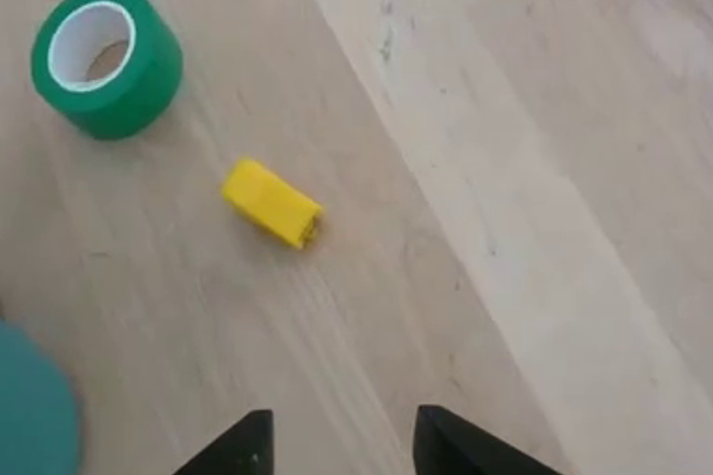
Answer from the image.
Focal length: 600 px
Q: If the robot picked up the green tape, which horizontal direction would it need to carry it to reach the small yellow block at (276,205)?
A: right
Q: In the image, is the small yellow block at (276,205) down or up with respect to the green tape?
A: down
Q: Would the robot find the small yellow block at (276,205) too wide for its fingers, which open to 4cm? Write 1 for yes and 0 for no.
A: 0
